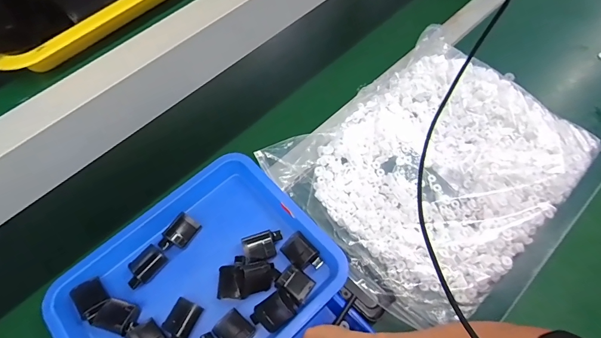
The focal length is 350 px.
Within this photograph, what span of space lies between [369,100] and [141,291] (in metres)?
0.466

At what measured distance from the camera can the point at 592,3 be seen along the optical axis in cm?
79.5

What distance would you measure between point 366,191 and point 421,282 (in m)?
0.154

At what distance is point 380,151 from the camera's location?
1.929 feet

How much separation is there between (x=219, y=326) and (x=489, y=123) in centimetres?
52.3

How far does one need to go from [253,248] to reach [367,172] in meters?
0.221

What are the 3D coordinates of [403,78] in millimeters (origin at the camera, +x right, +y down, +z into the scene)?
(192, -168, 654)

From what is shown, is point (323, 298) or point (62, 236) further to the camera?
point (62, 236)

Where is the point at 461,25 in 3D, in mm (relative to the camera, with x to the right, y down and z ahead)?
(342, -304, 745)

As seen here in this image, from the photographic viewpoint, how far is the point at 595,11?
79.5 centimetres

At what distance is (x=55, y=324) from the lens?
44.2cm

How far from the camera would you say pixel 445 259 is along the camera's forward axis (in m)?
0.492

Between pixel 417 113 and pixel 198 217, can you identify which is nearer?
pixel 198 217

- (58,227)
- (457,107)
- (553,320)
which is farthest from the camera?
(553,320)

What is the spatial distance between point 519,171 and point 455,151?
99mm

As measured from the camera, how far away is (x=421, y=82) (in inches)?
25.14

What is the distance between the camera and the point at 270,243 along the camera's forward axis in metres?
0.483

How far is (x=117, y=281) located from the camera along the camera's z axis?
1.604 ft

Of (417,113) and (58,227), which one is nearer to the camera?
(417,113)

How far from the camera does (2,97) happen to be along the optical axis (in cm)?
31.1

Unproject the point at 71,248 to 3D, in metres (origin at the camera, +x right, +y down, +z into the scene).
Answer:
(-0.575, 0.201, 0.899)

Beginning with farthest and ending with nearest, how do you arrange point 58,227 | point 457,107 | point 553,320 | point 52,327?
point 553,320 > point 58,227 > point 457,107 > point 52,327

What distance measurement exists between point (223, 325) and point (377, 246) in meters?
0.236
